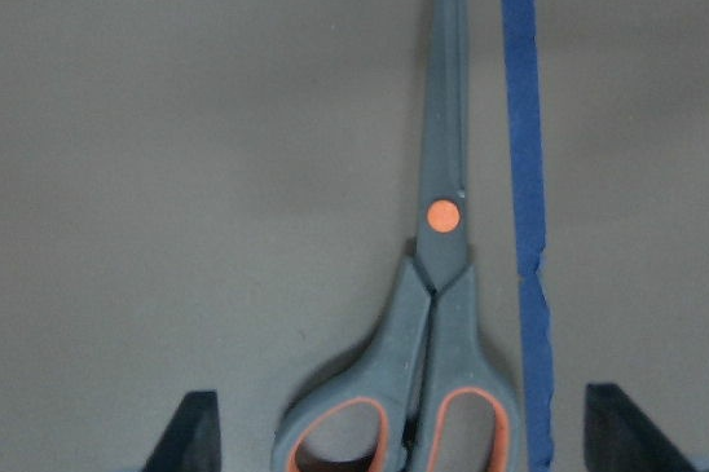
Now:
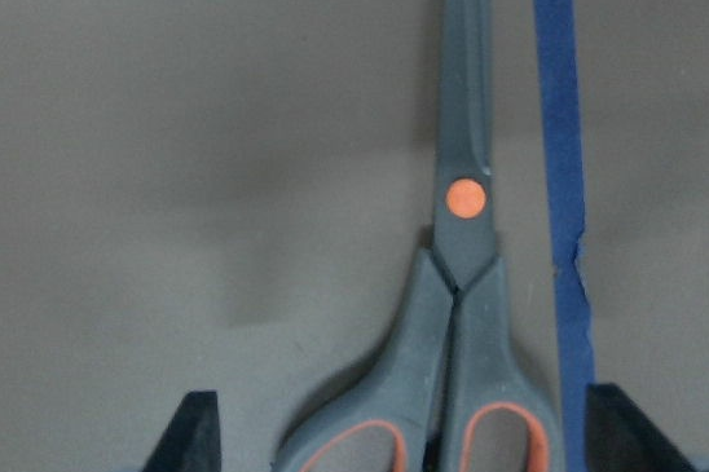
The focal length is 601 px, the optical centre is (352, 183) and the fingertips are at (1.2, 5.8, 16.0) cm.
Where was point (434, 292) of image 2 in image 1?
[415, 293]
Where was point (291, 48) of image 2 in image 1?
[303, 89]
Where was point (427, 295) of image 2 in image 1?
[409, 295]
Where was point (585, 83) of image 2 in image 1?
[547, 124]
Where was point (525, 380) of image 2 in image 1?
[491, 369]
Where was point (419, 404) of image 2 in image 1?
[400, 385]
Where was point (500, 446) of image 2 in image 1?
[470, 427]
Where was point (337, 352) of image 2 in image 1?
[333, 340]
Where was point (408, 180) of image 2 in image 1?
[396, 200]
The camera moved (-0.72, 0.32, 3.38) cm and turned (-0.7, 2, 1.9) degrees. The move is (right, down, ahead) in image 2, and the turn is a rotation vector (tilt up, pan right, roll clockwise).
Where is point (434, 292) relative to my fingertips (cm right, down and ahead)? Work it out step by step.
Match in image 1: (415, 293)
Lens distortion: small
Without the rotation = (415, 293) rotated by (0.7, -2, -1.9) degrees = (397, 283)
Parallax in x = 397 - 434 = -37 px
Pixels from centre = 397 - 352 = 45 px
Depth = (focal length · move right - pixels from centre · move ahead) / parallax = (601 · (-0.72) - 45 · 3.38) / (-37) = (-432.72 - 152.1) / (-37) = -584.82 / (-37) = 15.8 cm
Right of the camera = (x - centre x) · depth / focal length = (434 - 352) · 15.8 / 601 = 2.2 cm
Down from the camera = (y - centre y) · depth / focal length = (292 - 183) · 15.8 / 601 = 2.9 cm
From the fingertips = (right, down, depth) - fingertips = (2.2, 2.9, 15.8) - (1.2, 5.8, 16.0) = (1.0, -2.9, -0.2) cm
If I closed now, would that point be between the fingertips? no
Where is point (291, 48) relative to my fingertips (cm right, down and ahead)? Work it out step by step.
Match in image 1: (303, 89)
Lens distortion: small
Without the rotation = (303, 89) rotated by (0.7, -2, -1.9) degrees = (278, 83)
Parallax in y = 83 - 48 = 35 px
Pixels from centre = 83 - 183 = -100 px
Depth = (focal length · move down - pixels from centre · move ahead) / parallax = (601 · 0.32 - (-100) · 3.38) / 35 = (192.32 - (-338)) / 35 = 530.32 / 35 = 15.2 cm
Right of the camera = (x - centre x) · depth / focal length = (291 - 352) · 15.2 / 601 = -1.5 cm
Down from the camera = (y - centre y) · depth / focal length = (48 - 183) · 15.2 / 601 = -3.4 cm
From the fingertips = (right, down, depth) - fingertips = (-1.5, -3.4, 15.2) - (1.2, 5.8, 16.0) = (-2.7, -9.2, -0.8) cm
If I closed now, would that point be between the fingertips? no
